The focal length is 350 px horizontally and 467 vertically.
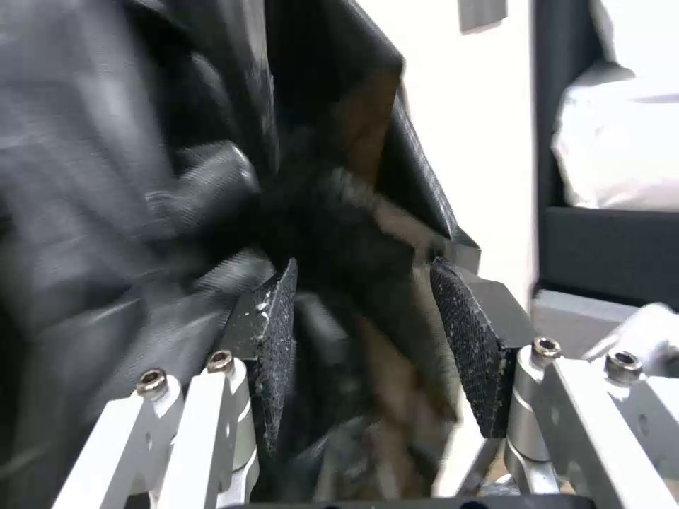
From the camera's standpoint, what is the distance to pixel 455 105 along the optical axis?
1.788ft

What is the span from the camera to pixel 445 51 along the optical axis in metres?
0.517

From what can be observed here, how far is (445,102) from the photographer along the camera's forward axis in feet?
1.735

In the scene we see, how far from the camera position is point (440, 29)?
0.505 metres

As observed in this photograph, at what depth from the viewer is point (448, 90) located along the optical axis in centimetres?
52.9

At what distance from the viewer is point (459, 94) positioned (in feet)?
1.797

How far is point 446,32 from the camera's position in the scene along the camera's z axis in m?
0.514
